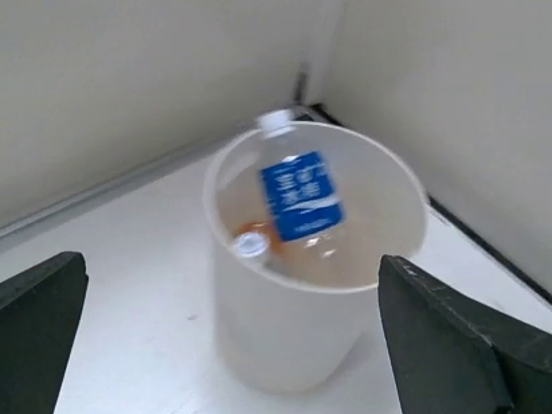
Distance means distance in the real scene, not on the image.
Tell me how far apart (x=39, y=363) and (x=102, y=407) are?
48.1cm

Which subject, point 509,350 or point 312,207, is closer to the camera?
point 509,350

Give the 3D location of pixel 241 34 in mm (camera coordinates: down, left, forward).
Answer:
(-252, 52, 769)

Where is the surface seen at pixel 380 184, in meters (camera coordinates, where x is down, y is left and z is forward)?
(-0.022, -0.104, 0.534)

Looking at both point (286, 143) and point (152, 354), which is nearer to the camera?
point (286, 143)

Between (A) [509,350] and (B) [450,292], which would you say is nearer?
(A) [509,350]

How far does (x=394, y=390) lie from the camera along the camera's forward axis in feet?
1.983

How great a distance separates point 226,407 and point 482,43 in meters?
0.564

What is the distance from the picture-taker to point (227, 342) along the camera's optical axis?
0.587 metres

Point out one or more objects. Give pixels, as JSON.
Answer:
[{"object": "orange bottle", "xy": [254, 241]}]

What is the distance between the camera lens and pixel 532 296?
2.354ft

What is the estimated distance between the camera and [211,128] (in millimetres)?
865

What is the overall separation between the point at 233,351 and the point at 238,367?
20 millimetres

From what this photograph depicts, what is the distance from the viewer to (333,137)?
0.535 meters

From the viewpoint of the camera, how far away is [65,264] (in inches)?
5.23

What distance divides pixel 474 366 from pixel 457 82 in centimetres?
74.8

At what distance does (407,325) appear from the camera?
0.124m

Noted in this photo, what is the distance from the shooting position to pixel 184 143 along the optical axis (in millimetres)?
840
